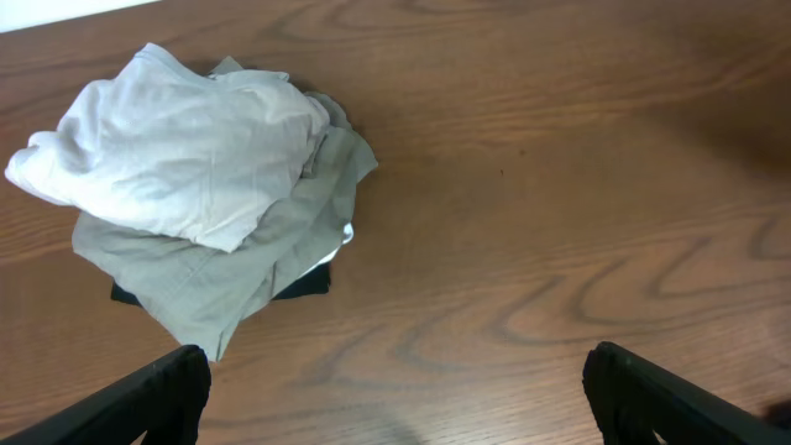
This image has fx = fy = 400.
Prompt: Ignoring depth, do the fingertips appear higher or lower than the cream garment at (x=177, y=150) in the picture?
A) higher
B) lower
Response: B

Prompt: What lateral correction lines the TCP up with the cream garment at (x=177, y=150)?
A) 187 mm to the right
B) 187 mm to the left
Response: B

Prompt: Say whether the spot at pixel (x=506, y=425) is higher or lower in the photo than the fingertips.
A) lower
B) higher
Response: A

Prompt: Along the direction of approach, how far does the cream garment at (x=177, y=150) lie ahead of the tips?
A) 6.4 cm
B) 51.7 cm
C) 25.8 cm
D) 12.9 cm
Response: C

